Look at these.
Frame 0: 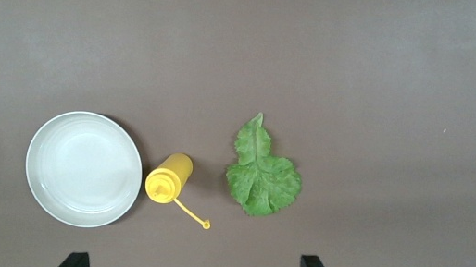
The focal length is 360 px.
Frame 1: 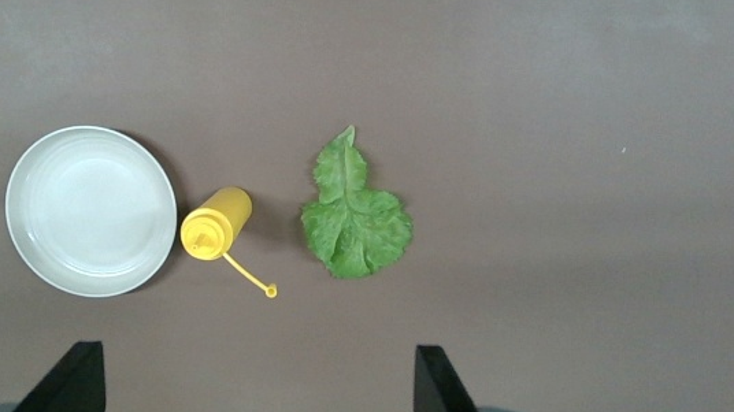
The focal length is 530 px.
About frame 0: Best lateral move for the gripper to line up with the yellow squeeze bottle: left.
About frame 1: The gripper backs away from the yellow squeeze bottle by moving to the right.
